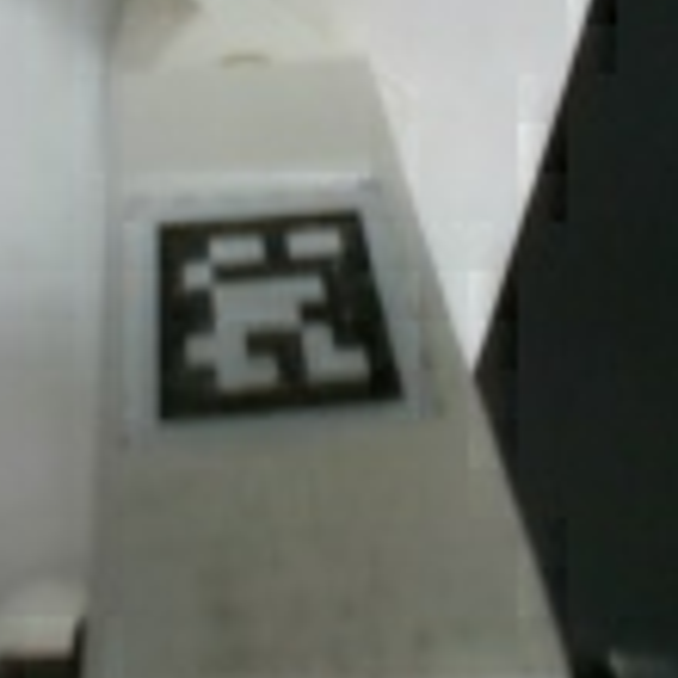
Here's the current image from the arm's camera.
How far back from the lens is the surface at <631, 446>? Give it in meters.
0.195 meters

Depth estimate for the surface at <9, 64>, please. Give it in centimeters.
14.3 centimeters

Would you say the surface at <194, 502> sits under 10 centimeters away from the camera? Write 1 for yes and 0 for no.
1

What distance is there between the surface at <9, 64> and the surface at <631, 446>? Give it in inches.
4.8 inches

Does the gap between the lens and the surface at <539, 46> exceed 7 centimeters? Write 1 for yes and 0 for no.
1

